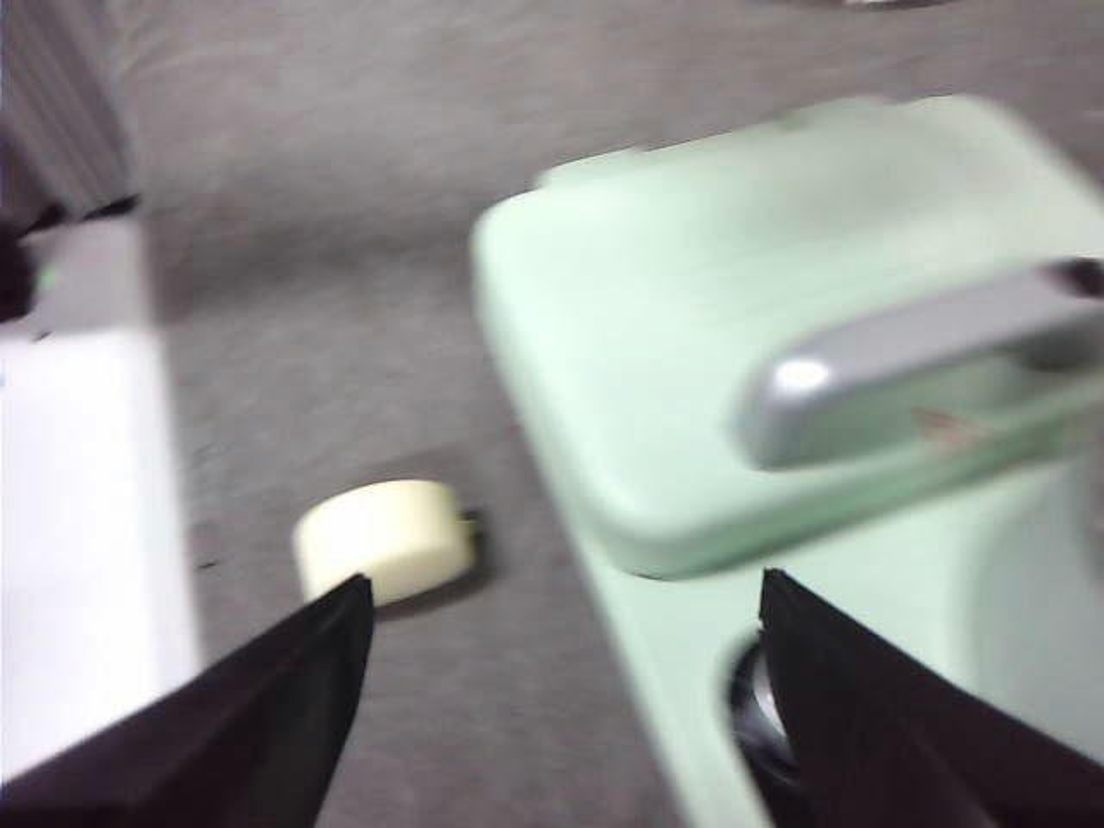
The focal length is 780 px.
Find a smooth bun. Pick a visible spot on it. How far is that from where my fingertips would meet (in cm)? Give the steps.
Where the fingertips would meet: at (571, 598), depth ≈ 12.3 cm
Smooth bun: at (382, 540), depth ≈ 28.6 cm
Ahead = object depth − fingertip depth = 28.6 − 12.3 = 16.3 cm
Right of the fingertips ≈ -6.8 cm
Down from the fingertips ≈ 1.8 cm
Total distance = √(ahead² + right² + down²) = √(16.3² + (-6.8)² + 1.8²) = 17.8 cm
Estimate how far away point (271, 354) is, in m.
0.380
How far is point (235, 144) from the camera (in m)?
0.469
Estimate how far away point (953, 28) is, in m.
0.545
